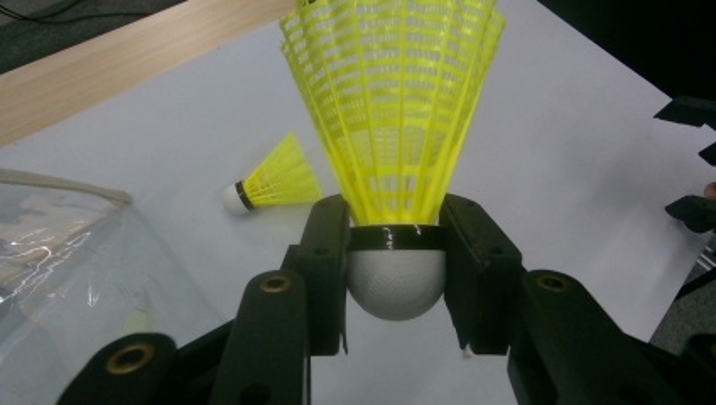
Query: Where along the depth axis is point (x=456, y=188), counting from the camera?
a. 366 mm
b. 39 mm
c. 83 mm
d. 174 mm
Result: a.
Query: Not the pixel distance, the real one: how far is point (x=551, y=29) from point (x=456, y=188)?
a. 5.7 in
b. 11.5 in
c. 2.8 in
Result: b.
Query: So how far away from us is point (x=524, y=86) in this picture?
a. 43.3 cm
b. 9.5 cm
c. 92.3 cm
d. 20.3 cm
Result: a.
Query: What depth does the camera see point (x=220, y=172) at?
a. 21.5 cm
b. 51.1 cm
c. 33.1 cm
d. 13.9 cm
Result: c.
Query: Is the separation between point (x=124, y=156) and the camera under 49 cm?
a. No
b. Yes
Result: b.
